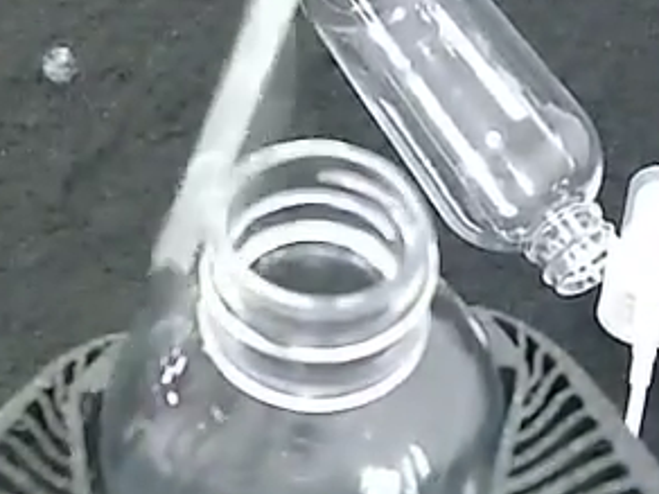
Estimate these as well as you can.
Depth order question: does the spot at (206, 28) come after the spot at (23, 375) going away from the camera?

Yes

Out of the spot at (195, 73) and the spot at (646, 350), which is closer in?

spot at (646, 350)

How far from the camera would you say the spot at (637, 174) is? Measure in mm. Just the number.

248

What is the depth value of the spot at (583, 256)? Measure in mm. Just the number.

231

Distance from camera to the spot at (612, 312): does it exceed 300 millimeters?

No

